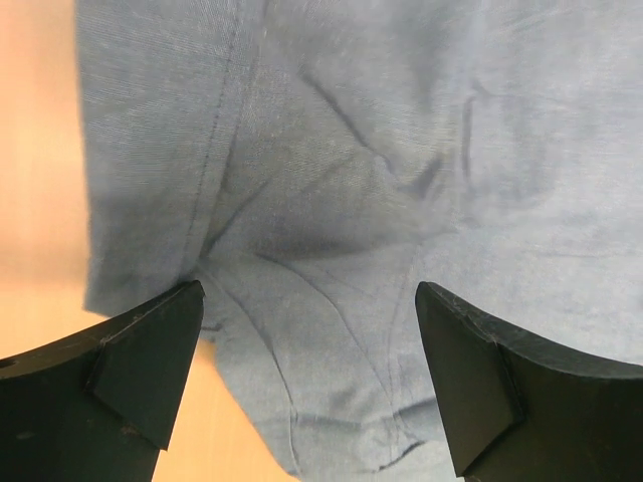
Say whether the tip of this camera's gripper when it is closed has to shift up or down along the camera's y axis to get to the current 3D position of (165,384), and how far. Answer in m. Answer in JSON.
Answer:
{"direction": "down", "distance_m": 0.024}

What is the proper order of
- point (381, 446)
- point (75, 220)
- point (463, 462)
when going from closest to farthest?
1. point (463, 462)
2. point (75, 220)
3. point (381, 446)

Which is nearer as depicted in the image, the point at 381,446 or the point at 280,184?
the point at 280,184

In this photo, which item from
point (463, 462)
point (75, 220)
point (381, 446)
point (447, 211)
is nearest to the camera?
point (463, 462)

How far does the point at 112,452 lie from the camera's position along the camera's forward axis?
0.09m

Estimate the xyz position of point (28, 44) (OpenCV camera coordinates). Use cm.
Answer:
(-9.1, -6.2, 11.9)

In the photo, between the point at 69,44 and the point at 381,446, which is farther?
the point at 381,446

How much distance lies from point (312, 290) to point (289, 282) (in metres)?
0.01

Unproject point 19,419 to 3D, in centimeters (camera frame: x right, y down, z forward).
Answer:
(-4.7, 2.7, 6.1)

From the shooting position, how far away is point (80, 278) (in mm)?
154

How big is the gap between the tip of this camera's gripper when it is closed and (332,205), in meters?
0.04

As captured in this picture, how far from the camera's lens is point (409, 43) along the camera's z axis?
0.14m

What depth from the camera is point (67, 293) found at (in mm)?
156

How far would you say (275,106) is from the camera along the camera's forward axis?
0.467 feet

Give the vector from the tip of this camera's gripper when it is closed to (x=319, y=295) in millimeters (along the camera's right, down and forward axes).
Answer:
(4, 6, 33)

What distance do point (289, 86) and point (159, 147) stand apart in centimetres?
5.1

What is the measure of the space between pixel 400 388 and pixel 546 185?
0.13m

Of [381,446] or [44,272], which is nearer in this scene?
[44,272]

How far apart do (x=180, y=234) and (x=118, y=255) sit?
0.080 ft

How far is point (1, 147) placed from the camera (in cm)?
13.0

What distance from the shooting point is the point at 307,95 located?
143 millimetres

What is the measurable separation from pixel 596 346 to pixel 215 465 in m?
0.24

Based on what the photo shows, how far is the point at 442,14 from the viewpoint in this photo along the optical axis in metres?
0.14

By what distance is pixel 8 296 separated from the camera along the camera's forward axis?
152 millimetres

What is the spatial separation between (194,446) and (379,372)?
10.6 cm

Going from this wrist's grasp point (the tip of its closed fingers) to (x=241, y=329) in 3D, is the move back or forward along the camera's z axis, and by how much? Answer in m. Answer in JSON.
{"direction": "forward", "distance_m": 0.032}

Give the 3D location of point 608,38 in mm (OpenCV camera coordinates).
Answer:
(115, -84, 158)
